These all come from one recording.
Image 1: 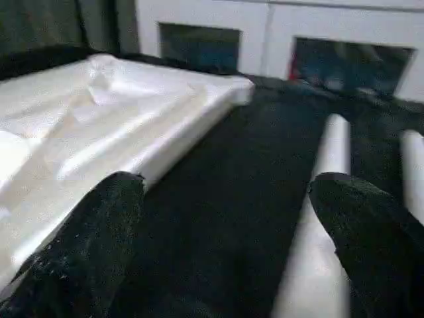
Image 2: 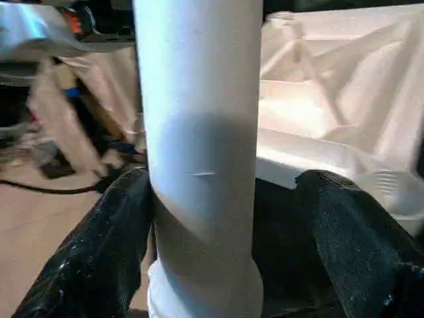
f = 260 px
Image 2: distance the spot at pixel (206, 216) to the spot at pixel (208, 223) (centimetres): 0.3
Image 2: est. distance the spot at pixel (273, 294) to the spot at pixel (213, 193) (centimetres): 14.8
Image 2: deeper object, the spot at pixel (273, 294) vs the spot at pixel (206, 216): spot at pixel (273, 294)
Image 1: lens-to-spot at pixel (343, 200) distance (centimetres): 8.2
